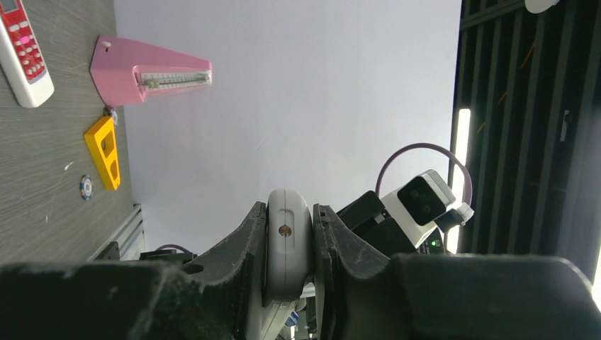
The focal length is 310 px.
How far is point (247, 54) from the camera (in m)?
0.774
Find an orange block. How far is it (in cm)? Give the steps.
Location: (100, 134)
Endpoints: (98, 121), (106, 188)
Size in pixels = sqrt((106 - 98)**2 + (188 - 121)**2) = 67 px
Actual size ~ 12.2 cm
Distance from the camera = focal length * actual size / size in pixels = 310 * 12.2 / 67 = 56.4 cm
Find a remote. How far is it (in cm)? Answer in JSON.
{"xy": [21, 59], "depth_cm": 31.6}
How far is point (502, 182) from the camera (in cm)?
234.4
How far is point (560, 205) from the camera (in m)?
2.045
